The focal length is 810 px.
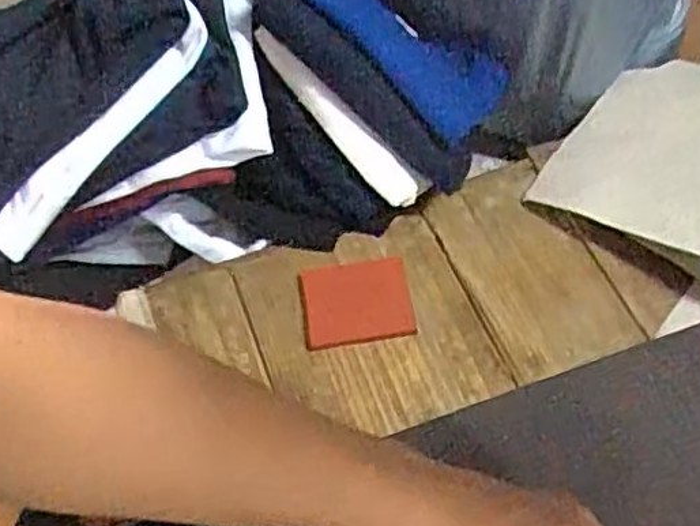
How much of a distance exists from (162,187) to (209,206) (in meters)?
0.057

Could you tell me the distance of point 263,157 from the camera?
2.404 feet

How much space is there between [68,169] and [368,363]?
0.976 feet

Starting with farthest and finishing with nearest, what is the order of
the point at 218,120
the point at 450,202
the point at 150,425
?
1. the point at 450,202
2. the point at 218,120
3. the point at 150,425

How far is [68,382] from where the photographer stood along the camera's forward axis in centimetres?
31.6

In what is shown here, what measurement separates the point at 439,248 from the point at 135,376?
0.446 meters

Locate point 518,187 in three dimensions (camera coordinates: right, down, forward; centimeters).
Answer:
(16.0, -7.2, 76.7)

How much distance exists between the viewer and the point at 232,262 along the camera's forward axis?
75.2cm

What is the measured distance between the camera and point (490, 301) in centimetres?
70.2

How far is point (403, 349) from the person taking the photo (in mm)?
683

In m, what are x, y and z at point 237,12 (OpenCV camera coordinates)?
(-0.100, -0.223, 0.719)

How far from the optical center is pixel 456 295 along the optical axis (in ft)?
2.314

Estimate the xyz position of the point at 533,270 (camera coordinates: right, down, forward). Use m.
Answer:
(0.163, 0.007, 0.719)

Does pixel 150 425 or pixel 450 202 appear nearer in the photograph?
pixel 150 425

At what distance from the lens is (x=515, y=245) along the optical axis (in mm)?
735

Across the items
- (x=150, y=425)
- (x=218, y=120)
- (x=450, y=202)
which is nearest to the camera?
(x=150, y=425)

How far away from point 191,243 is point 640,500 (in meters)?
0.466

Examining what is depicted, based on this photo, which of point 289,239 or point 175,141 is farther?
point 289,239

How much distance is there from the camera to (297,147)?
73.3cm

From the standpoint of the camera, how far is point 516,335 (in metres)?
0.681

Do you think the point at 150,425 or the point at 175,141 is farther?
the point at 175,141

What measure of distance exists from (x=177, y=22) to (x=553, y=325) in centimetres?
40.2

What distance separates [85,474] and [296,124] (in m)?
0.451
